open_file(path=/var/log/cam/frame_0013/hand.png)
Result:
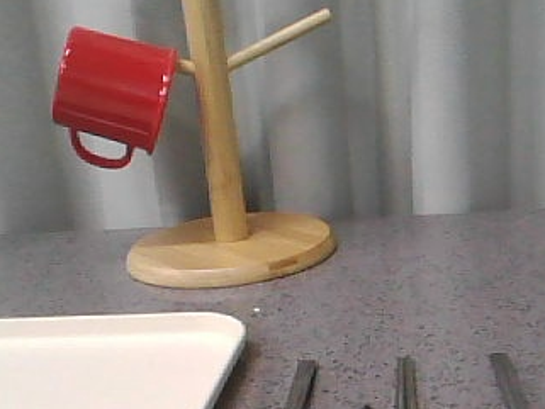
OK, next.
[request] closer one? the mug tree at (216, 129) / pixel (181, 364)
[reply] Comparing how far the mug tree at (216, 129) and pixel (181, 364) are from the camera, the nearer is pixel (181, 364).
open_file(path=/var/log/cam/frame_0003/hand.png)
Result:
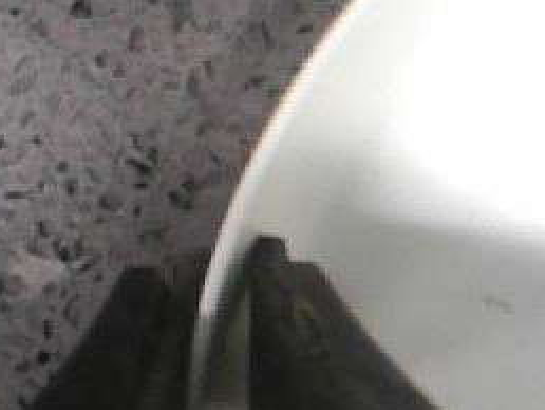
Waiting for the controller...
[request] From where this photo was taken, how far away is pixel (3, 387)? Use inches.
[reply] The photo places pixel (3, 387) at a depth of 5.0 inches.
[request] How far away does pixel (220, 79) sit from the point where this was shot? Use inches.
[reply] Looking through the camera, pixel (220, 79) is about 5.0 inches away.
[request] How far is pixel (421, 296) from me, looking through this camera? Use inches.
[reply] Pixel (421, 296) has a depth from the camera of 5.3 inches.
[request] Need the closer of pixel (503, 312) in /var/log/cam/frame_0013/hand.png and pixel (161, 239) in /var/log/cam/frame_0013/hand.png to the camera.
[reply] When pixel (503, 312) in /var/log/cam/frame_0013/hand.png and pixel (161, 239) in /var/log/cam/frame_0013/hand.png are compared by distance to the camera, the closer is pixel (503, 312) in /var/log/cam/frame_0013/hand.png.
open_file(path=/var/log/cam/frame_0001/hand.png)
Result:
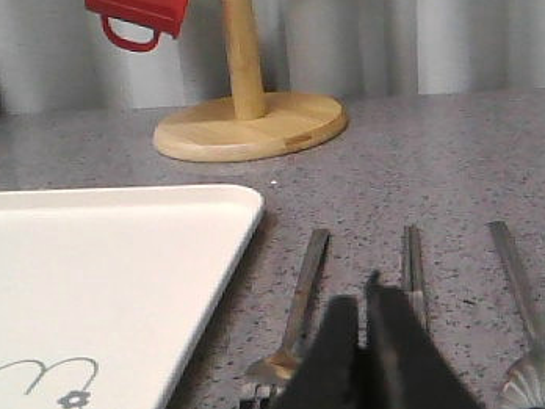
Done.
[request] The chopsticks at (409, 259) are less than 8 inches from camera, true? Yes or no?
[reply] No
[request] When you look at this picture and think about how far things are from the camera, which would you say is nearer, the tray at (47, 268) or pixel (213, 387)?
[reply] Of the tray at (47, 268) and pixel (213, 387), nearest the camera position is pixel (213, 387).
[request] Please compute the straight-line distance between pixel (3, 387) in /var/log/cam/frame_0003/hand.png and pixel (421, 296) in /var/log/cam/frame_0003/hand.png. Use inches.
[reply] The estimated distance from pixel (421, 296) in /var/log/cam/frame_0003/hand.png to pixel (3, 387) in /var/log/cam/frame_0003/hand.png is 2.1 inches.
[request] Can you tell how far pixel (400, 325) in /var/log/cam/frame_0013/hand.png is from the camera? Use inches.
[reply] From where the picture was taken, pixel (400, 325) in /var/log/cam/frame_0013/hand.png is about 17.8 inches away.
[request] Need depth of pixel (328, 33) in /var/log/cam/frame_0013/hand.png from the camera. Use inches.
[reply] Pixel (328, 33) in /var/log/cam/frame_0013/hand.png sits 25.7 inches from the camera.
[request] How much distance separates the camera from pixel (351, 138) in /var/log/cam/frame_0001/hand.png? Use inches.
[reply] The distance between the camera and pixel (351, 138) in /var/log/cam/frame_0001/hand.png comes out to 22.2 inches.
